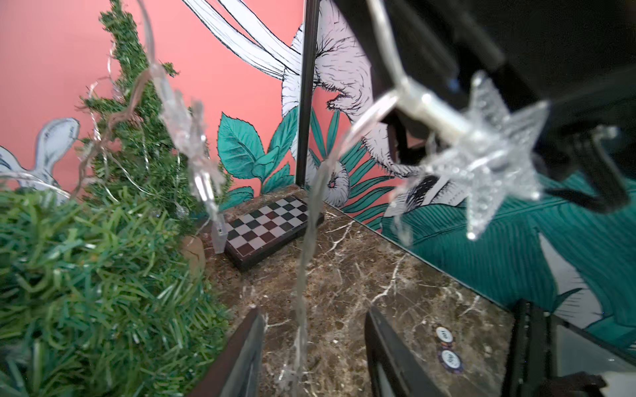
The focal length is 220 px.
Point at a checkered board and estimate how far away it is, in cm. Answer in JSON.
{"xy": [272, 227], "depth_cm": 60.1}
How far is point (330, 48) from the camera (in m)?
0.680
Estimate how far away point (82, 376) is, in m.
0.130
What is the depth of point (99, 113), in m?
0.297
